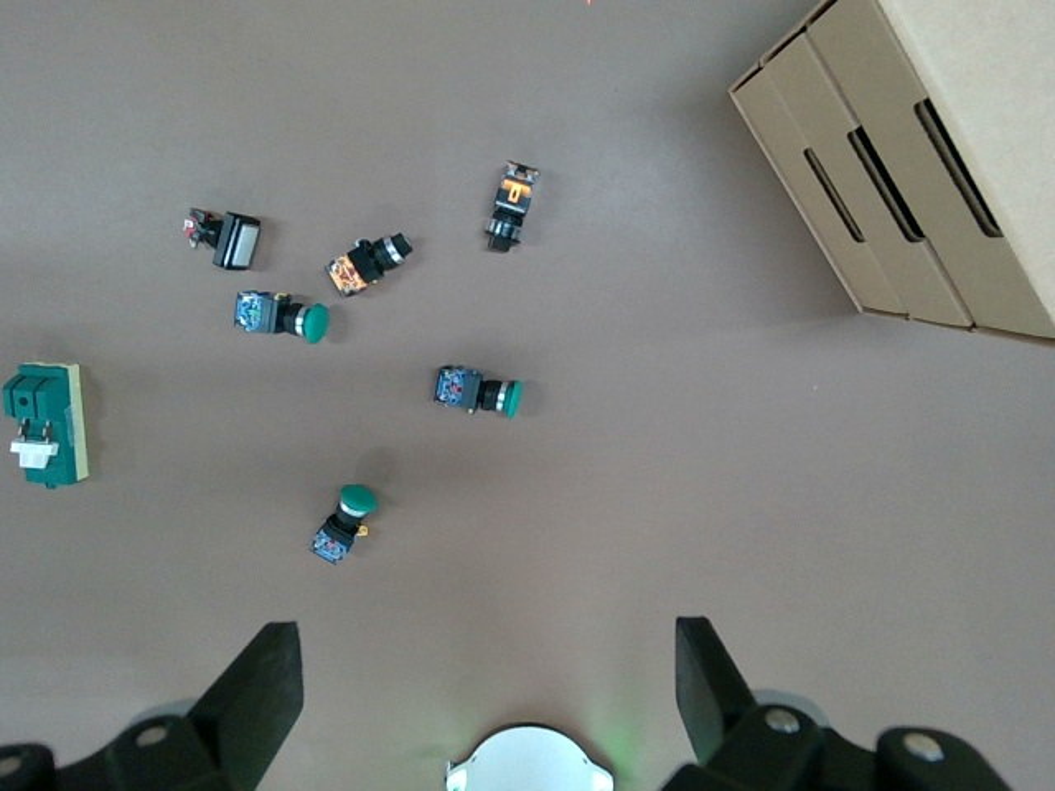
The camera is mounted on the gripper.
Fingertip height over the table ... 46.7 cm.
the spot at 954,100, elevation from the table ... 25.1 cm.
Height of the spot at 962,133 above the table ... 25.1 cm.
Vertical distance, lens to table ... 61.4 cm.
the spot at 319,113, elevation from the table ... 0.0 cm.
